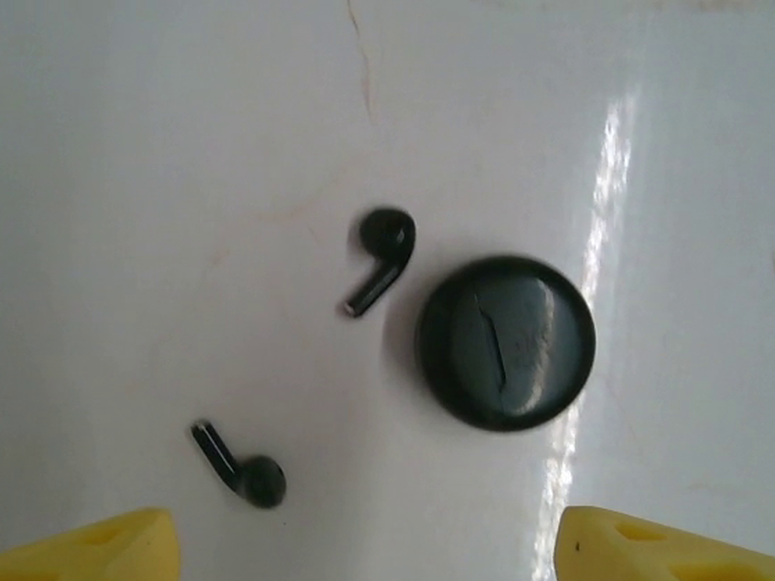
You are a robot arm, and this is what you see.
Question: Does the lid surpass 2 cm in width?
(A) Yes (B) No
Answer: A

